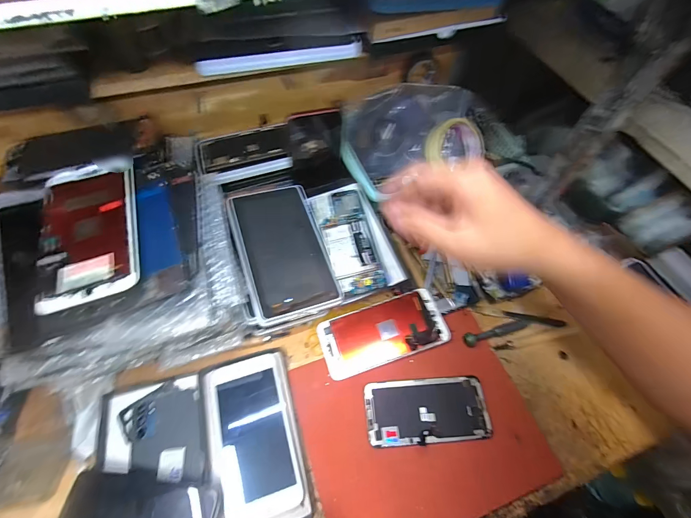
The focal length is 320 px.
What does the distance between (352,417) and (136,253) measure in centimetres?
27.9

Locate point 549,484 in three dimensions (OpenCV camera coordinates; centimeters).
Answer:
(21.6, 24.0, 34.4)

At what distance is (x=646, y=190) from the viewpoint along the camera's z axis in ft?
2.190

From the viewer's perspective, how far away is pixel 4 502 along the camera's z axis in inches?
12.52

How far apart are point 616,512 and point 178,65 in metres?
1.142

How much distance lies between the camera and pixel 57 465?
33.6 centimetres

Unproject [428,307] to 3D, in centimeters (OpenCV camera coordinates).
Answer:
(10.9, 6.4, 42.5)

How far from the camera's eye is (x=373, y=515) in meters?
0.324

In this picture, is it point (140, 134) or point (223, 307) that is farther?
point (140, 134)

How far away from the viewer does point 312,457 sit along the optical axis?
1.142 feet

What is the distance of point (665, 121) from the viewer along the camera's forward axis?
0.998 feet

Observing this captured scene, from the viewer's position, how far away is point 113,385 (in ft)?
1.254

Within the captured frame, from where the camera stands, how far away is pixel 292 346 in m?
0.412

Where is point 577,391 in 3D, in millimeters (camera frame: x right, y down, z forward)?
(283, 162, 395)

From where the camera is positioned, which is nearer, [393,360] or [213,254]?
[213,254]

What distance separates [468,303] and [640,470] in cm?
41.1

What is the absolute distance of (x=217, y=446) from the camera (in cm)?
34.7

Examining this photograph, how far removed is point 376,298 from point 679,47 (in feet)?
1.253

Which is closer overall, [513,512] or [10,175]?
[513,512]

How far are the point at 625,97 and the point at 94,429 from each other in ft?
2.096

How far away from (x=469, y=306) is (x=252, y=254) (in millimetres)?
297
